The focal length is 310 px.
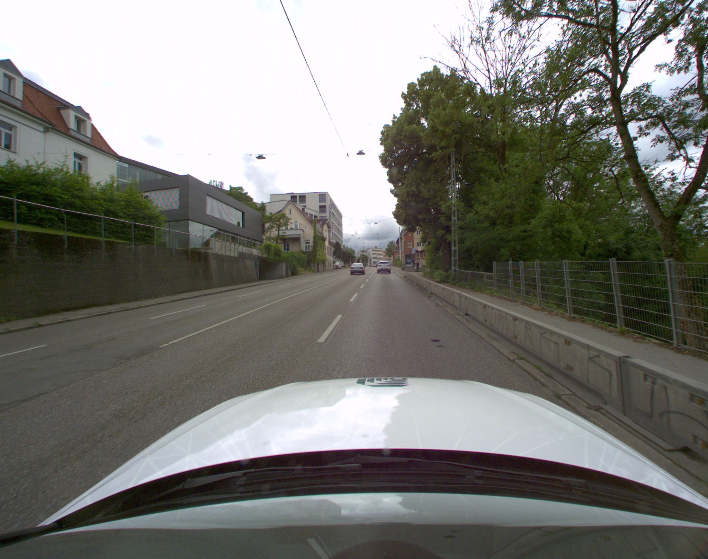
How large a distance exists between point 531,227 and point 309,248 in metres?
54.8

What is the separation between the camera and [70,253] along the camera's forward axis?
1294 cm

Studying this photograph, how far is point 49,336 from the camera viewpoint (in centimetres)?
843

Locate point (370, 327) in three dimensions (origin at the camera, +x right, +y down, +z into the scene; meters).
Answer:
(0.43, 1.07, 7.28)

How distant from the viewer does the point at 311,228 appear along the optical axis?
59.5m

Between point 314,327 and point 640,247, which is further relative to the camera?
point 640,247

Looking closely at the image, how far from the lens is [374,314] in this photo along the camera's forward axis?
898 centimetres

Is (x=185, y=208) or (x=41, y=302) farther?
(x=185, y=208)

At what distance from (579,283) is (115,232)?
83.2 ft

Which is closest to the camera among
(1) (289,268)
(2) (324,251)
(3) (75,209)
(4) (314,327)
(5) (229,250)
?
(4) (314,327)

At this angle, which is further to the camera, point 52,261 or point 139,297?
point 139,297

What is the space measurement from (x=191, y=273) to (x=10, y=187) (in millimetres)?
8367

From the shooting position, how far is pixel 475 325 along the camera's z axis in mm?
6913

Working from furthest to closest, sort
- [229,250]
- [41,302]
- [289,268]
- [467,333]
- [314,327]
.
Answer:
[289,268] > [229,250] > [41,302] > [314,327] > [467,333]

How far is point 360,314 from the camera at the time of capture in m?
9.11

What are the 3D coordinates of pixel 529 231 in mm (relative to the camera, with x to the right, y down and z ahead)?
(8357, -2262, 13999)

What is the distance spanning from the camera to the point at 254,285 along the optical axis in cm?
2578

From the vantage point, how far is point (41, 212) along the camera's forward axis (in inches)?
573

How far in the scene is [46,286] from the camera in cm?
1190

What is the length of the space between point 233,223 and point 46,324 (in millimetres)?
30330

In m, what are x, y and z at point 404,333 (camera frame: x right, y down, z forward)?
(1.10, 1.11, 6.55)

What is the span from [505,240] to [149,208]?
21553mm

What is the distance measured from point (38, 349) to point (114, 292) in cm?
875
